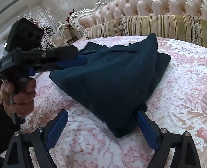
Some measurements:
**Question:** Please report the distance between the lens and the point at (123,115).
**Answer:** 114 mm.

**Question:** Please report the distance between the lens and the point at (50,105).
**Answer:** 244 mm.

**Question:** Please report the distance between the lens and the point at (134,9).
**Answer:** 567 mm.

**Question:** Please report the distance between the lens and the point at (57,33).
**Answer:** 1486 mm.

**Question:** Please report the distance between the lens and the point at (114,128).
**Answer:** 114 mm.

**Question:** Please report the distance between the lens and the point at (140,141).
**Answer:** 101 mm.

